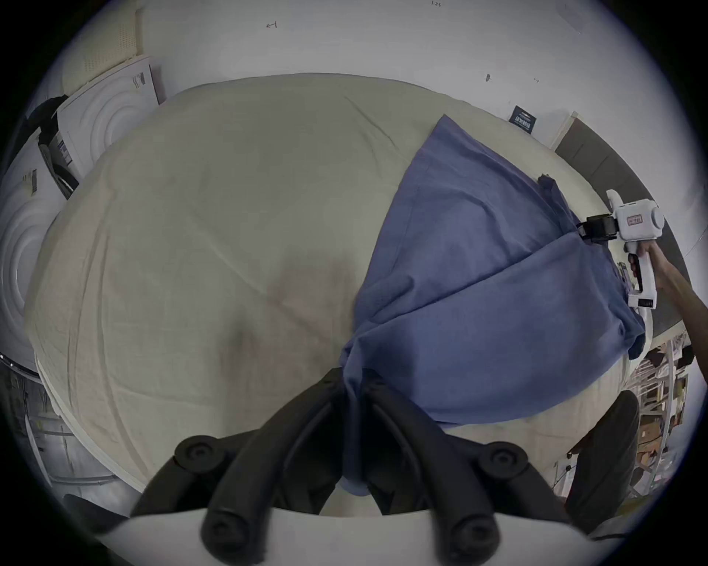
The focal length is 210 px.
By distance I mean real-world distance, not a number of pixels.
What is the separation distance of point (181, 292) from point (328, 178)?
0.524ft

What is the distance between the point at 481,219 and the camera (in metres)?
0.193

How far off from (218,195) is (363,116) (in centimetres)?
25.9

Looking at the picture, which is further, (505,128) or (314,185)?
(505,128)

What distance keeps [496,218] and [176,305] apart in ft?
1.038

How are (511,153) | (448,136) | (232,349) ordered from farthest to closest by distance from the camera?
(511,153) → (448,136) → (232,349)

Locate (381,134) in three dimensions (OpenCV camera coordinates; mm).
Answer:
(37, -206, 239)

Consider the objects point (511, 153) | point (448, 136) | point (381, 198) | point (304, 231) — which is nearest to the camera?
point (304, 231)

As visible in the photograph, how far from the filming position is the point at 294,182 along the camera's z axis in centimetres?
17.3

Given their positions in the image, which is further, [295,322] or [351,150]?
[351,150]

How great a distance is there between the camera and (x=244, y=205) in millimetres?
156

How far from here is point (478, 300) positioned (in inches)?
6.25

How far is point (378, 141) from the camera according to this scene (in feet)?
0.745

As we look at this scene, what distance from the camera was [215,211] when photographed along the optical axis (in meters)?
0.151

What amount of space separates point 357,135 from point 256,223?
0.186m

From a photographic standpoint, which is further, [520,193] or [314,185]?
[520,193]

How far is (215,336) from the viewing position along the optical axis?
0.119 meters

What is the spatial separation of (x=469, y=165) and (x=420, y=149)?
0.072 meters

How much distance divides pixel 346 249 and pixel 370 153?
0.140 metres

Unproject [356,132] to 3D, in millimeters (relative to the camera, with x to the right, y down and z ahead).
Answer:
(3, -204, 233)

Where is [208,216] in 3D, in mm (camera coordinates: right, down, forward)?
(-128, -59, 148)

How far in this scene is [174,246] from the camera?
13.3cm

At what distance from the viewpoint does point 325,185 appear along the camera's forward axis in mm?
175
